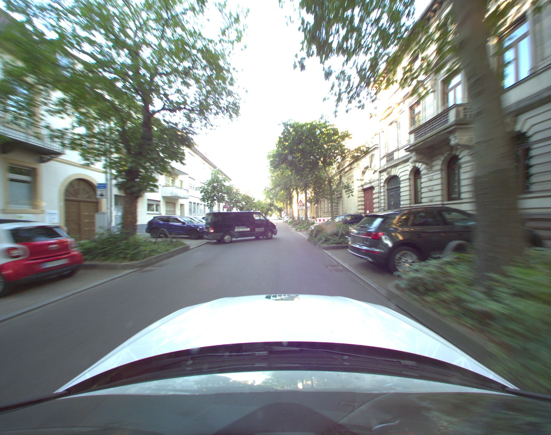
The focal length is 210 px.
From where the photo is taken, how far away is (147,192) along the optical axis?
301 inches

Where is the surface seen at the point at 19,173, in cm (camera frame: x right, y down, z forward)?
(-1329, -217, 1055)

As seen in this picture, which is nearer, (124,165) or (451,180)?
(124,165)

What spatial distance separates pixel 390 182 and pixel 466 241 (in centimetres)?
1478

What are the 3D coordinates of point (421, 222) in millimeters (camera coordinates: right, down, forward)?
(3810, 152, 5539)

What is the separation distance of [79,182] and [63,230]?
36.5 ft

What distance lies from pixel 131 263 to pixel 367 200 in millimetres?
19148

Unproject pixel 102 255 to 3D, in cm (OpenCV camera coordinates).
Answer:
(-593, 129, 690)

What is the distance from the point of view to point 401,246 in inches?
198

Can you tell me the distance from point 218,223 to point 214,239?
94 centimetres

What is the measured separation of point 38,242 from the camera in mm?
4750

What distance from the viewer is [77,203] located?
468 inches

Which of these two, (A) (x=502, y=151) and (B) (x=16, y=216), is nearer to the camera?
(A) (x=502, y=151)

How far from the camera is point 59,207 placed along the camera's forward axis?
10600 mm

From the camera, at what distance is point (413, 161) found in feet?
37.7

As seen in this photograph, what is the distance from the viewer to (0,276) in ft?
13.9

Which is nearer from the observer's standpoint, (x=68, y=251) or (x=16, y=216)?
(x=68, y=251)

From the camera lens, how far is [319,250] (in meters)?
9.48

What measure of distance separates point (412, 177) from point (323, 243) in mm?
8089

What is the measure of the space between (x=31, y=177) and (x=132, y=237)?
7.24m

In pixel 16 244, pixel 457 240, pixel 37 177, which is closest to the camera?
pixel 457 240

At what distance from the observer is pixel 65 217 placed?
36.3 feet

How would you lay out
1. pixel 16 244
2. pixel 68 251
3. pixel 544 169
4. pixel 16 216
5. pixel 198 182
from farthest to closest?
1. pixel 198 182
2. pixel 16 216
3. pixel 544 169
4. pixel 68 251
5. pixel 16 244
